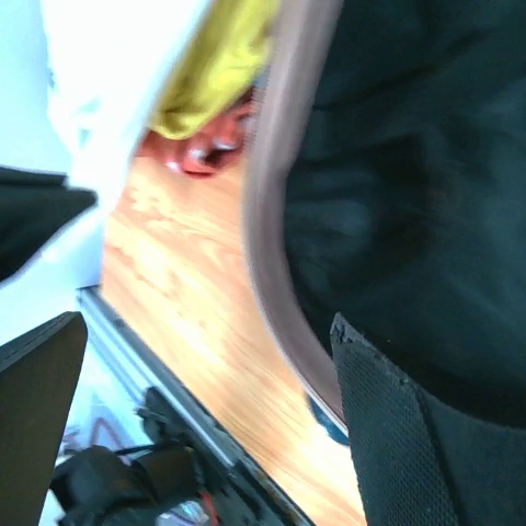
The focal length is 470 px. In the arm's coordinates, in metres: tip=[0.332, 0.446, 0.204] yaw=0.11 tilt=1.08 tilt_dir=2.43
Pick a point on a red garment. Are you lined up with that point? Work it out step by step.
Red garment: pixel (198, 156)
Spot straight below the gripper: (430, 271)
Offset right in the image ≈ -0.144 m
Offset up in the image ≈ 0.060 m
Image right, in the arm's axes = (cos(yaw), sin(yaw)) = (cos(0.11), sin(0.11)) = (0.994, 0.110)
Image up, in the arm's axes = (-sin(yaw), cos(yaw)) = (-0.110, 0.994)
Move = offset right × image right + offset up × image up = -0.144 × (0.994, 0.110) + 0.060 × (-0.110, 0.994) = (-0.150, 0.044) m
New position = tip + move = (0.332, 0.446) + (-0.150, 0.044) = (0.182, 0.490) m
Length of the move = √((-0.150)² + 0.044²) = 0.156 m
Lined up (within 0.02 m)? 0.156 ≥ 0.02, so no
